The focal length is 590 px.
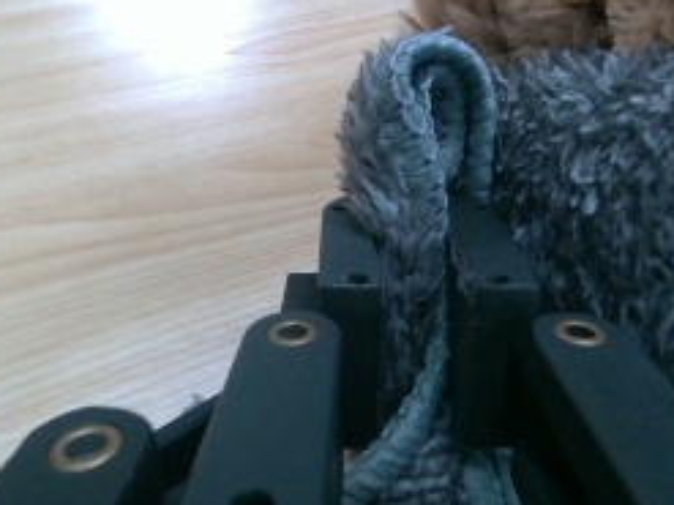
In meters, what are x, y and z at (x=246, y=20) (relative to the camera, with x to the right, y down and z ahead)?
(-0.037, -0.097, 0.249)

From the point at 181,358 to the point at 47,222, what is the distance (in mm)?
62

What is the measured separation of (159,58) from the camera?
0.229 meters

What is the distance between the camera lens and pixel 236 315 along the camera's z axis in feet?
0.564

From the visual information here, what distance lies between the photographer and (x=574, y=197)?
0.329 feet

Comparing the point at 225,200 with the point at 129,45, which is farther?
the point at 129,45

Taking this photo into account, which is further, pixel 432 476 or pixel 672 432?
pixel 432 476

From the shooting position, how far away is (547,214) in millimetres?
104

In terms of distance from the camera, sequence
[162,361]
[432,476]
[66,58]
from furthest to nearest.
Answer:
[66,58]
[162,361]
[432,476]

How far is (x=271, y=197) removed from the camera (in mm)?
198

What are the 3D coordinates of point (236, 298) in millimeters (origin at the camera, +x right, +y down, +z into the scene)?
(-29, 14, 175)

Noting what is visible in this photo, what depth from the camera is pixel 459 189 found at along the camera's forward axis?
0.387ft

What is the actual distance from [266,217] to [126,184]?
0.046m

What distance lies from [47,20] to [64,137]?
0.211ft

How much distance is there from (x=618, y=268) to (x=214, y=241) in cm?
12.4

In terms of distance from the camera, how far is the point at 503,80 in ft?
0.404

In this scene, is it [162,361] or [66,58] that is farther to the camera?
[66,58]

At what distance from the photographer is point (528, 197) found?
10.8 centimetres

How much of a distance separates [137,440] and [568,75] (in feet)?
0.337

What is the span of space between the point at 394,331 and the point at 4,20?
0.219 metres

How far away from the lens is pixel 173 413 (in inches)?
6.08

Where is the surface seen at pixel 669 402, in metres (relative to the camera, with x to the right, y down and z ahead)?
(0.036, 0.016, 0.062)

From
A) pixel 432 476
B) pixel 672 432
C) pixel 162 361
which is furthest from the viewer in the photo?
pixel 162 361
